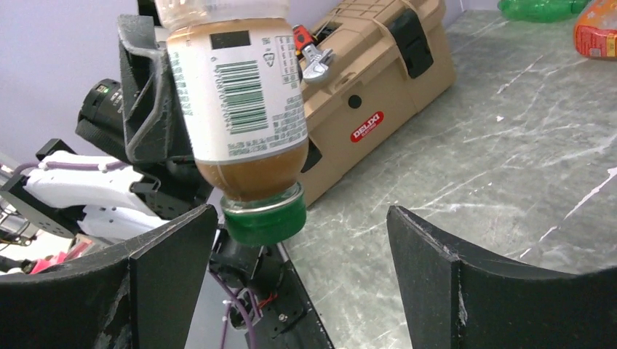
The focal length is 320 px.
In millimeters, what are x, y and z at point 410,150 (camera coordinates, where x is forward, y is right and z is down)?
(590, 180, -42)

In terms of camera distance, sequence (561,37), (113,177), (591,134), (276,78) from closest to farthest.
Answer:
1. (276,78)
2. (113,177)
3. (591,134)
4. (561,37)

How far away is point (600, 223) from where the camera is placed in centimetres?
35.6

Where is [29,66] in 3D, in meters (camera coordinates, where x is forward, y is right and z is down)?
(0.546, -0.497, -0.186)

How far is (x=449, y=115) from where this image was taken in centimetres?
59.5

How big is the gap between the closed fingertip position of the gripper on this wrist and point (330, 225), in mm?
444

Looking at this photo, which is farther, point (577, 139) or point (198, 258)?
point (577, 139)

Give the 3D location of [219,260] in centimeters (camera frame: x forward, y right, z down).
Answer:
(45.5, -13.7, 12.7)

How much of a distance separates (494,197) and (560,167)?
0.09 m

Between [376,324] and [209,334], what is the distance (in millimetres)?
329

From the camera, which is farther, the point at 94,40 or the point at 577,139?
the point at 94,40

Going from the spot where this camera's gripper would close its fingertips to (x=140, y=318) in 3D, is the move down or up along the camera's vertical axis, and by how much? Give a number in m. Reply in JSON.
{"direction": "down", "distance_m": 0.021}

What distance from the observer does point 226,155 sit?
12.2cm

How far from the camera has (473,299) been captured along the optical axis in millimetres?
71

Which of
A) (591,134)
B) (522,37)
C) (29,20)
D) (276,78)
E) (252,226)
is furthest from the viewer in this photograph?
(522,37)

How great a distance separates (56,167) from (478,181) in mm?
580

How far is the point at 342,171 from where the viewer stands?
2.061ft

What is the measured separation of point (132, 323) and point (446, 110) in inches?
24.62

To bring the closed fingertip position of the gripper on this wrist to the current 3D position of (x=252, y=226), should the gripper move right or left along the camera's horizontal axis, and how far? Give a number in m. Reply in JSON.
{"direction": "left", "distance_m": 0.021}

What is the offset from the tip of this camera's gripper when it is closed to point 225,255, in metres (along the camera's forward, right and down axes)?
(0.304, -0.121, 0.100)

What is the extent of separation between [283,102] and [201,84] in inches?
1.20

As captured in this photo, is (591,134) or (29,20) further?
(29,20)

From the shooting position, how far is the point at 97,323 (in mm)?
69

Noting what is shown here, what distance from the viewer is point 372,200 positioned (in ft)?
1.85

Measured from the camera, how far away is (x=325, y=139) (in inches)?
22.22

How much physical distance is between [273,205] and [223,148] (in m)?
0.03

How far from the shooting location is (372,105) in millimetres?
572
